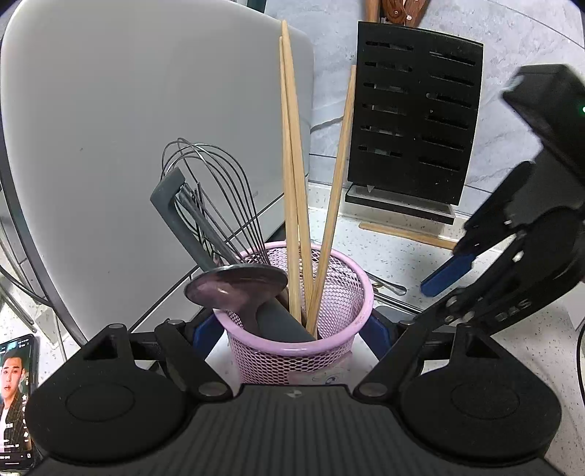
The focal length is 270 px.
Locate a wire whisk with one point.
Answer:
(212, 190)

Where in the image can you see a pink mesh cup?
(300, 352)

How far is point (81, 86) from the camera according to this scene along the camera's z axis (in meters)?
0.075

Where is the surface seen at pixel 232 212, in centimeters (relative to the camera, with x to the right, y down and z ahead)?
(-5.0, -2.6, 23.3)

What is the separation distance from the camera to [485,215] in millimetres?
179

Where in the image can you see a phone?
(15, 385)

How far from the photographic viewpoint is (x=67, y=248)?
0.299 ft

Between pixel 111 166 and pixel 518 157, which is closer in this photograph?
pixel 111 166

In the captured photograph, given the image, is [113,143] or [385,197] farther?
[385,197]

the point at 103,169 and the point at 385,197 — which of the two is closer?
the point at 103,169

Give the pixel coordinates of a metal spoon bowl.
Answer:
[234,286]

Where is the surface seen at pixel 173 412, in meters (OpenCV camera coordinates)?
(-0.025, 0.037, 0.047)

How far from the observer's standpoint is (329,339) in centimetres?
10.5

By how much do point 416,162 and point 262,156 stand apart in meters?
0.193

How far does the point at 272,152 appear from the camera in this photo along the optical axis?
0.915ft

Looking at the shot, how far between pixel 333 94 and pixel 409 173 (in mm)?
156

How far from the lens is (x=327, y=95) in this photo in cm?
35.5

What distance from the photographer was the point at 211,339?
4.56 inches

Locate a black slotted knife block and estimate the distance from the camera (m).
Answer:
(413, 121), 0.285 m

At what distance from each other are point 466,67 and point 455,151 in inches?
4.38

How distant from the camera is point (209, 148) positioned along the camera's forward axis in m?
0.179

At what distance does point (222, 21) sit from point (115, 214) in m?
0.149

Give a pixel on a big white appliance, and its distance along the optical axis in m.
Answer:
(146,128), 0.121 m
